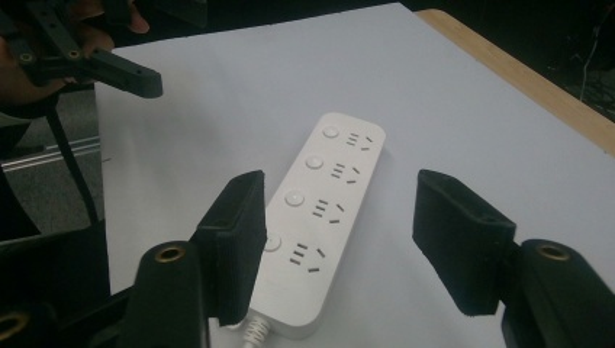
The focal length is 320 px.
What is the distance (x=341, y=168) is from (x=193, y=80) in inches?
9.42

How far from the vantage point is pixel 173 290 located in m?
0.056

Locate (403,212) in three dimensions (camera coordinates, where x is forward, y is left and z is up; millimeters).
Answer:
(291, -89, -36)

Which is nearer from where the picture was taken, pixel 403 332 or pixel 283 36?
pixel 403 332

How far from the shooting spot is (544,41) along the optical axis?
1.564m

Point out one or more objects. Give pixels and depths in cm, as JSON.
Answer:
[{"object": "power strip", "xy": [327, 210], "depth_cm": 25.0}]

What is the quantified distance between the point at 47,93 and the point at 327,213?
10.75 inches

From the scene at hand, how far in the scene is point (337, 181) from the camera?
268mm

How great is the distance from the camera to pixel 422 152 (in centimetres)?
34.1

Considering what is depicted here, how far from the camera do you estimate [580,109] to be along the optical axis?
41.6cm

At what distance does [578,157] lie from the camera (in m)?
0.349

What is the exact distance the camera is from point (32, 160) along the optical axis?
3.722 ft

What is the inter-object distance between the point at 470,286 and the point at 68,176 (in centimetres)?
138.2

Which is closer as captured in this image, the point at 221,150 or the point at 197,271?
the point at 197,271

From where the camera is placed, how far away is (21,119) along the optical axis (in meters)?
0.278

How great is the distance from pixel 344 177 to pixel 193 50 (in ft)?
1.020

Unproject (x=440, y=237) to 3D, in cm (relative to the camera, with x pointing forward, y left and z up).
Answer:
(8.6, -3.6, -1.7)

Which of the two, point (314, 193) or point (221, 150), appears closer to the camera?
point (314, 193)
